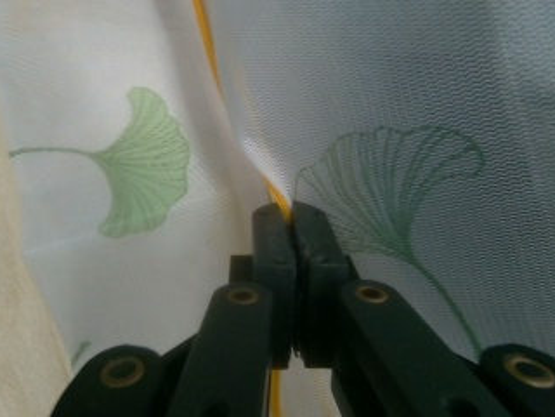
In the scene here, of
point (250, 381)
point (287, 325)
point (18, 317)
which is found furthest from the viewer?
point (18, 317)

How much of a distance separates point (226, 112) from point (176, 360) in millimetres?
85

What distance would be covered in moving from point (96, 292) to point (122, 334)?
0.056ft

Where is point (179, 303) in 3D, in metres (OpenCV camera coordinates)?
(-0.034, 0.033, 0.130)

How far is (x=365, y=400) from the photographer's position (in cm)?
6.3

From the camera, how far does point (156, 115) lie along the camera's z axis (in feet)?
0.436

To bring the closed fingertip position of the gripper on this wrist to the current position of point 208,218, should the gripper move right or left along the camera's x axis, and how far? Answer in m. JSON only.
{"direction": "left", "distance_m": 0.024}

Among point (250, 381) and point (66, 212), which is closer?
point (250, 381)

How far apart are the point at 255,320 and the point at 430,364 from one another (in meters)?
0.026

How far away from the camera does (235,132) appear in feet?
0.364

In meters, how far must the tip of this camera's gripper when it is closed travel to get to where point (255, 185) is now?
0.019

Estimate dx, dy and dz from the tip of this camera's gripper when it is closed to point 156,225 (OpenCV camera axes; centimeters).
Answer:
(-4.3, -0.1, 1.8)

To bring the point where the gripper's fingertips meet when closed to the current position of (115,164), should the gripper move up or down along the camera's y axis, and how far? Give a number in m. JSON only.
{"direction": "up", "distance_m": 0.022}

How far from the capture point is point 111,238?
128 mm

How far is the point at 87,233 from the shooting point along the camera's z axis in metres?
0.128

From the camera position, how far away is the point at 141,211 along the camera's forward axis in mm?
130

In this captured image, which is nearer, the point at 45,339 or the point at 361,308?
the point at 361,308

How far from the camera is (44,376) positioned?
124 mm

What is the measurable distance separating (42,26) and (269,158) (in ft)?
0.324

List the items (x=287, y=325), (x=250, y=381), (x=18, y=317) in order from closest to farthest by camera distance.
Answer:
(x=250, y=381), (x=287, y=325), (x=18, y=317)

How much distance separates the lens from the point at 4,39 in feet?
0.408

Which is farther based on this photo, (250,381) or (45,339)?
(45,339)

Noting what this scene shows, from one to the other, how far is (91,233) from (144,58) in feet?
0.216

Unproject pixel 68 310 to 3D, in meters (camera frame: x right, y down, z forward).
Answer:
(-0.073, 0.035, 0.126)

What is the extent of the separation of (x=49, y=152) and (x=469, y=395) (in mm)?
136

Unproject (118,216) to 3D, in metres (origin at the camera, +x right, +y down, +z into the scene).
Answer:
(-0.056, 0.003, 0.129)

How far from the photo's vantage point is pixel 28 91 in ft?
0.411
